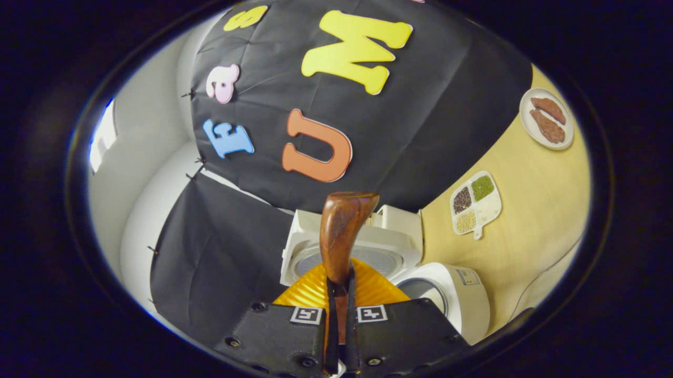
Q1. In this picture, how far from the camera is pixel 356,105?
a. 449mm b. 979mm
A1. a.

Q2. Of pixel 264,136 and pixel 430,140, which has the smaller depth?
a. pixel 430,140 b. pixel 264,136
A2. a.

Q3. Report the depth difference of pixel 247,97 with respect to pixel 422,86.
a. 305mm b. 171mm
A3. b.

Q4. Depth to pixel 335,140, please.
a. 99mm b. 553mm c. 175mm d. 311mm
A4. b.

Q5. Camera distance of pixel 447,185?
a. 1000mm b. 522mm
A5. b.

